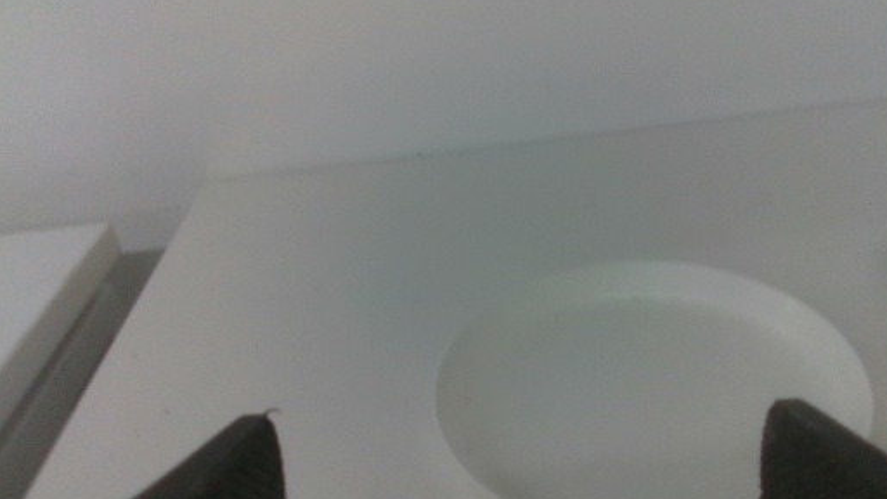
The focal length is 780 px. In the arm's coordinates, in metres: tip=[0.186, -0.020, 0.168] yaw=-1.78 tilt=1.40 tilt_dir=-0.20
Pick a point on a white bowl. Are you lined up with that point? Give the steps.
White bowl: pixel (653, 394)
Going straight down, the gripper lands: below the image
Gap right in the image ~ 0.056 m
Gap up in the image ~ 0.181 m
Image right, in the arm's axes = (cos(yaw), sin(yaw)) = (cos(-1.78), sin(-1.78)) = (-0.208, -0.978)
Image up, in the arm's axes = (-sin(yaw), cos(yaw)) = (0.978, -0.208)
Move = gap right * image right + gap up * image up = 0.056 * (-0.208, -0.978) + 0.181 * (0.978, -0.208) = (0.165, -0.092) m
Goal = tip + move = (0.186, -0.020) + (0.165, -0.092) = (0.351, -0.112) m
Distance to move = sqrt(0.165**2 + (-0.092)**2) = 0.189 m
Lined up (within 0.02 m)? 0.189 >= 0.02, so no
